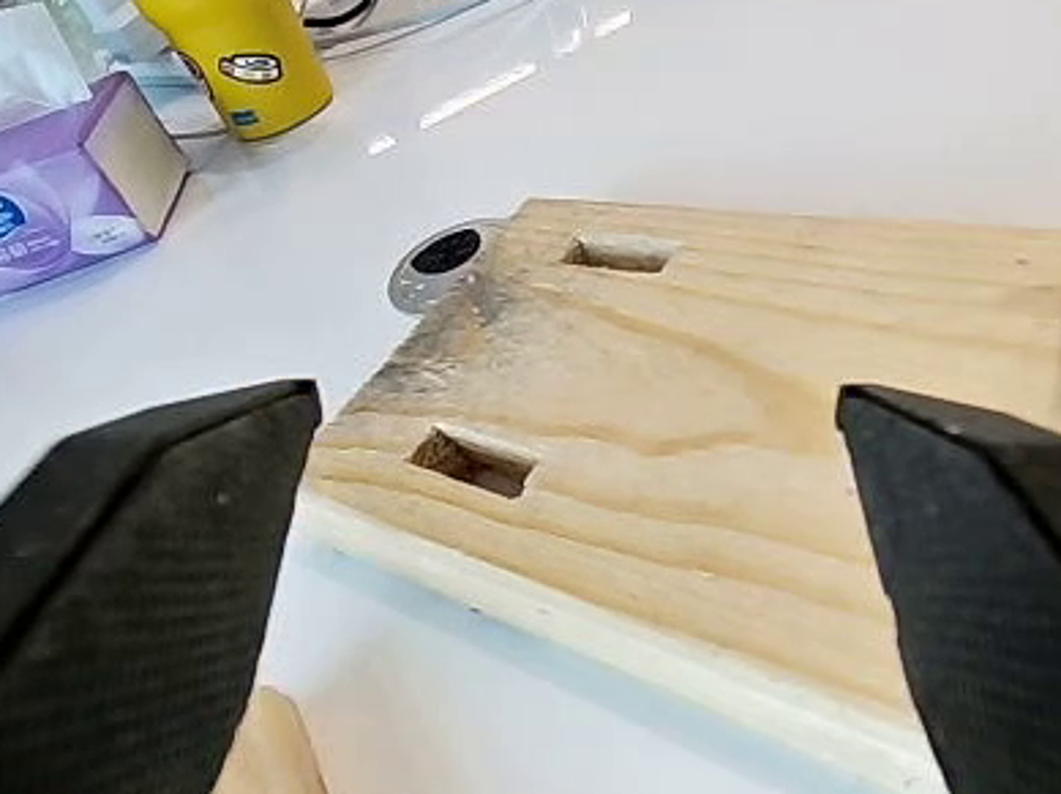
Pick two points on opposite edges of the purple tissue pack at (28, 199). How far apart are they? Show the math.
True span ≈ 7.2 cm
Opposite edges: (2, 133), (59, 274)
Span in the image = √((59 − 2)² + (274 − 133)²) = 152 px
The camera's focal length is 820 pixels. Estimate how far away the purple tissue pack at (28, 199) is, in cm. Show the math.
Depth = focal length × true span / span in the image = 820 × 7.2 / 152 = 38.8 cm
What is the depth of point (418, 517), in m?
0.190
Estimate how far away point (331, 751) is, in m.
0.179
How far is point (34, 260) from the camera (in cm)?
41.6
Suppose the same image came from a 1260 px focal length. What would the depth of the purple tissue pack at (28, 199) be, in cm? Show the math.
Depth = focal length × true span / span in the image = 1260 × 7.2 / 152 = 59.7 cm
